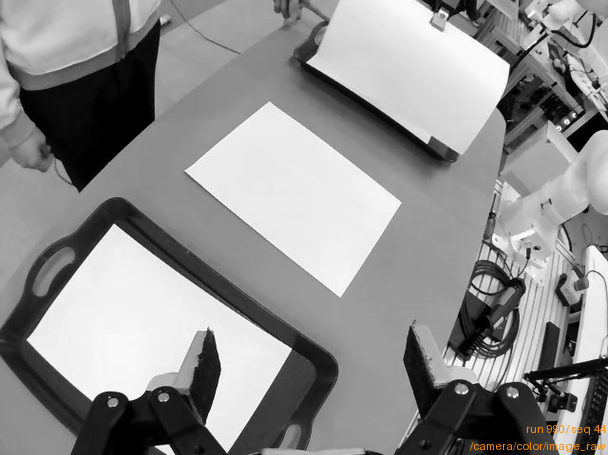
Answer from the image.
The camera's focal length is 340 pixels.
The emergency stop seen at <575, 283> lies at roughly 0.792 meters from the camera.
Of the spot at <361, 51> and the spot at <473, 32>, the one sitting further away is the spot at <473, 32>.
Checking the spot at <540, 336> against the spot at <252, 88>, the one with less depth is the spot at <252, 88>.
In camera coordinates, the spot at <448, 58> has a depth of 0.480 meters.
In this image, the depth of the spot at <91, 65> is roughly 0.464 meters.
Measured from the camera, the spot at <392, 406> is 0.443 meters away.
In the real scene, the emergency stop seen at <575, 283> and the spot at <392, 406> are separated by 0.780 meters, point to point.
